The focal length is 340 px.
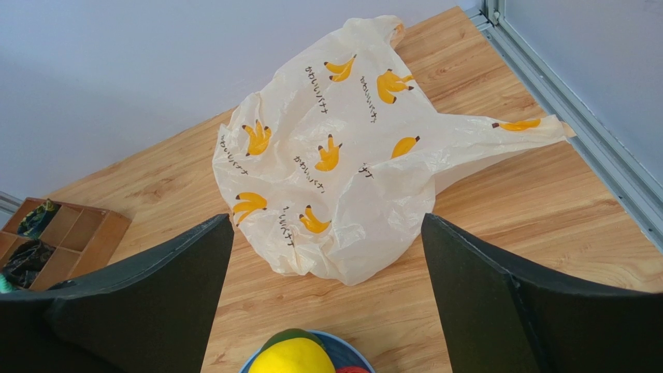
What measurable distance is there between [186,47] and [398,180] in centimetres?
49.2

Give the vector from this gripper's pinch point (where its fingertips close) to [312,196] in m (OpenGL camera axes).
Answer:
(-0.020, 0.002, -0.319)

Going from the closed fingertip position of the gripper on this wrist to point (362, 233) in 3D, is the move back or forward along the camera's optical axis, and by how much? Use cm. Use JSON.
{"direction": "forward", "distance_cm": 22.0}

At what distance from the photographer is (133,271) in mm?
86

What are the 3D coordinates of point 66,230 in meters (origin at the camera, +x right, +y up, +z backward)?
(-0.555, -0.096, -0.702)

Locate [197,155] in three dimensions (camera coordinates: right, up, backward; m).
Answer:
(-0.269, 0.062, -0.689)

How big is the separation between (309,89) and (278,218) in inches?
7.69

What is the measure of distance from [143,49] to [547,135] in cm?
64.8

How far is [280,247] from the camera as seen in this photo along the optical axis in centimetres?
41.9

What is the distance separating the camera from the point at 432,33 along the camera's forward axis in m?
0.608

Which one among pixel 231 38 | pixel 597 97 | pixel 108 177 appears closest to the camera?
pixel 597 97

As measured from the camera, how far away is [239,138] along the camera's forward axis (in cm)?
50.7

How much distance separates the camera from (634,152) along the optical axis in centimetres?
39.4

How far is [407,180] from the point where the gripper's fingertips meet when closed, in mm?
217

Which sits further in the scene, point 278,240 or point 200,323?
point 278,240

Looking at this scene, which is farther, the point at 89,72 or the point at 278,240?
the point at 89,72

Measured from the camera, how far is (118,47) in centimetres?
59.6

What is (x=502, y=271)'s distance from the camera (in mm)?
84

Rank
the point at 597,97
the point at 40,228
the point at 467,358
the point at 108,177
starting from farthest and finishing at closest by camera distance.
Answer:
the point at 108,177, the point at 40,228, the point at 597,97, the point at 467,358

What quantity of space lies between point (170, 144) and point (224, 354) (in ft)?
1.622

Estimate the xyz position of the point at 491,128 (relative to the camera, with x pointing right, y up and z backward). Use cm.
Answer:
(15.2, 5.2, -30.7)

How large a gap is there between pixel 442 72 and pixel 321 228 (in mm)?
333

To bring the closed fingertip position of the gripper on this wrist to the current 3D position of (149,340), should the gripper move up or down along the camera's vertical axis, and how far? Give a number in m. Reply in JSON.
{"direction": "down", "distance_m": 0.022}

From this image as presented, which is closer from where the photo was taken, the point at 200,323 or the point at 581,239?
the point at 200,323

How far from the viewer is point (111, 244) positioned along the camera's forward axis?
63.1 centimetres

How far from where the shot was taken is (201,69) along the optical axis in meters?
0.650

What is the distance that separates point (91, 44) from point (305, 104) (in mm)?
416
